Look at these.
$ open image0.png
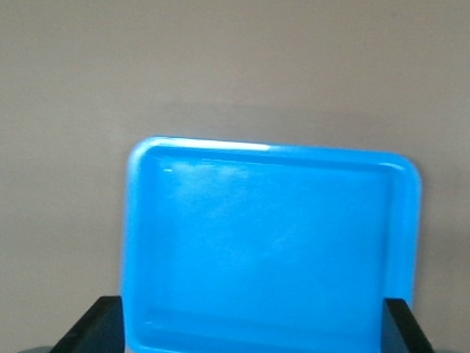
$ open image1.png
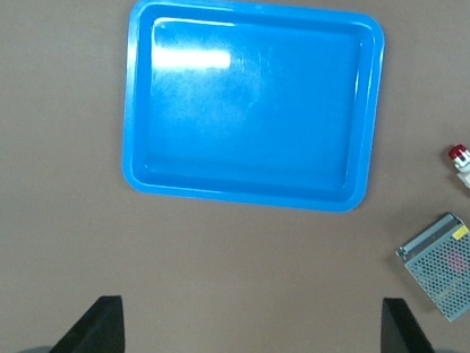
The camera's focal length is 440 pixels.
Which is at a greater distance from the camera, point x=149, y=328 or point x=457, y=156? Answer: point x=149, y=328
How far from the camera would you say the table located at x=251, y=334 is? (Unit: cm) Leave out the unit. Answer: 66.7
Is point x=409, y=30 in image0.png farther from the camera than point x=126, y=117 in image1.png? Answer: No
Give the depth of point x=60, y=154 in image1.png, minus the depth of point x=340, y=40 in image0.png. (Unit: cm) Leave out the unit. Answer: 15.3
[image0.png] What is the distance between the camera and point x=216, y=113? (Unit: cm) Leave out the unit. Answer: 53.3
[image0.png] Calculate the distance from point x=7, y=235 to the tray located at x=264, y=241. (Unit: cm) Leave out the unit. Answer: 33.9
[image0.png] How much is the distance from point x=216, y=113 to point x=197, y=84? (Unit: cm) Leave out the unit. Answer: 4.3
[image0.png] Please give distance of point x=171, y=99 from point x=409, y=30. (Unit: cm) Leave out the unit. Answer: 29.3
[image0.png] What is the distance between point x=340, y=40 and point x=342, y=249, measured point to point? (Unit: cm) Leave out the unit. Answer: 24.4
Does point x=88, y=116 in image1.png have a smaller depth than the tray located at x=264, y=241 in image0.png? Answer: No
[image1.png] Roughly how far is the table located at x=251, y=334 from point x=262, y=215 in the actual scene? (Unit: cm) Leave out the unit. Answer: 18.4
